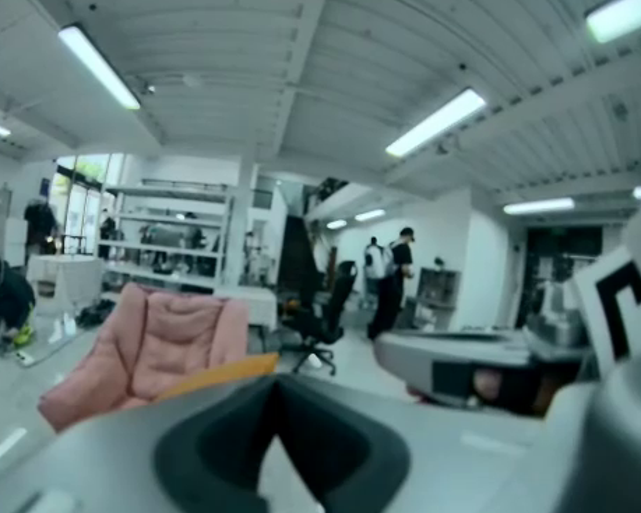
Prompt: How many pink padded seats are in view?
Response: There is one pink padded seat.

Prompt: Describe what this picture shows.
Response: A wide-angle view of a bright workshop-like room with chairs, metal shelving, tables and a few people standing in the background, with part of the gripper in the foreground.

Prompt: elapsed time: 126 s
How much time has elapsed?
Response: 126 s

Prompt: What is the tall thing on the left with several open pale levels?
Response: A shelving unit.

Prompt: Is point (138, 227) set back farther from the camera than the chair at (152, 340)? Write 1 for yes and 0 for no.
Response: 1

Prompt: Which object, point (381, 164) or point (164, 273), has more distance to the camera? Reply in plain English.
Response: Point (381, 164) is the farther one.

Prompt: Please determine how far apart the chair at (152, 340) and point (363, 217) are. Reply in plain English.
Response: It's about 5.35 m.

